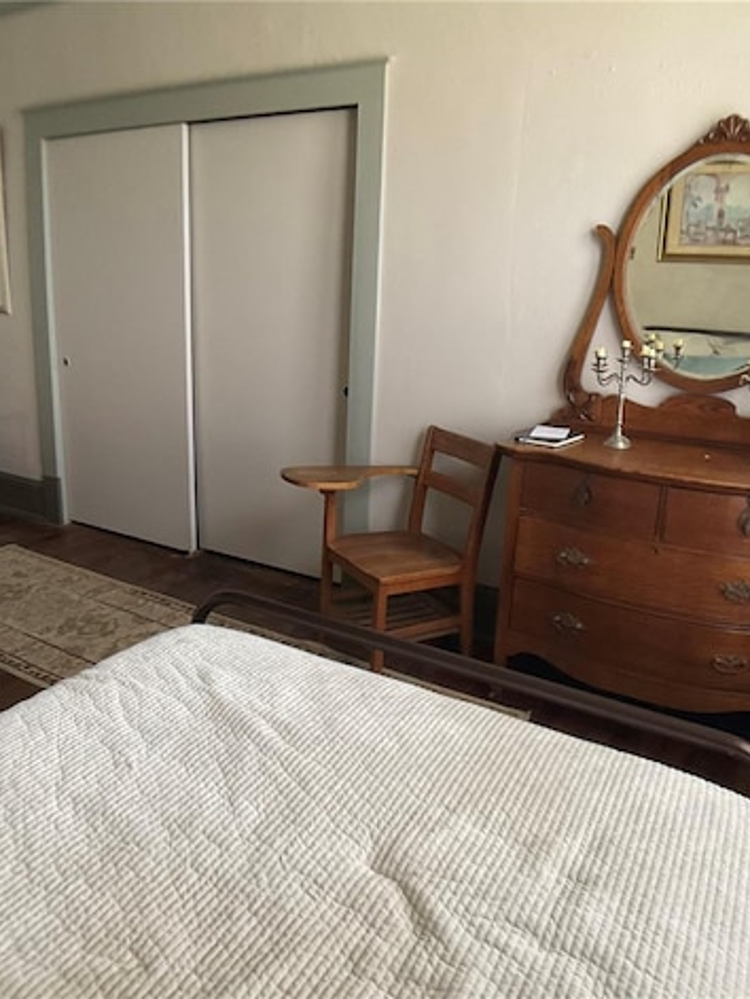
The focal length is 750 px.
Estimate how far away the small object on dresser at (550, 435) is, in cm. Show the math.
Edge pixels: (520, 432), (582, 440)
True size: about 19.7 cm
Apparent size = sqrt((582 - 520)^2 + (440 - 432)^2) = 63 px
Depth = focal length * true size / apparent size = 750 * 19.7 / 63 = 234.5 cm
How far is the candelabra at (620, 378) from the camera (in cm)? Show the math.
Edge pixels: (649, 341), (617, 450)
True size: about 36.5 cm
Apparent size = sqrt((649 - 617)^2 + (450 - 341)^2) = 114 px
Depth = focal length * true size / apparent size = 750 * 36.5 / 114 = 240.1 cm
